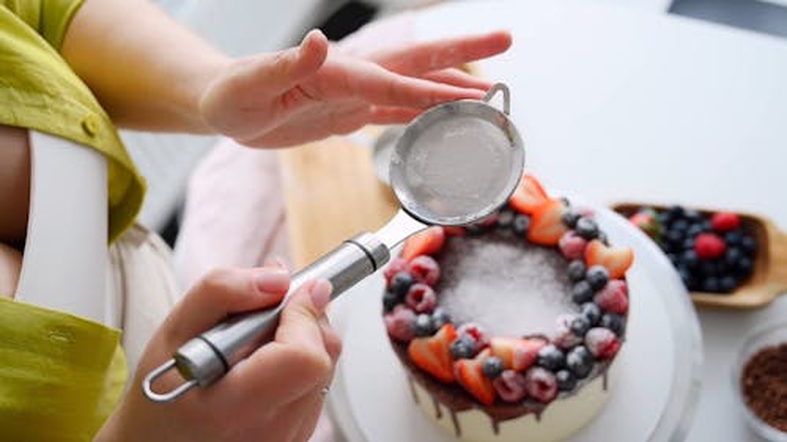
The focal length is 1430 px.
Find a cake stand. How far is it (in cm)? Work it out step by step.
Position in the image: (627, 409)
Endpoints: (334, 381), (699, 343)
Size in the image = sqrt((699 - 334)^2 + (381 - 343)^2) = 367 px
Actual size: about 27.0 cm
Distance = focal length * actual size / size in the image = 1430 * 27.0 / 367 = 105.2 cm
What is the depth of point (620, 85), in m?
1.209
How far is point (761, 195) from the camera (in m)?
1.140
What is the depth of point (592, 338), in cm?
96.1
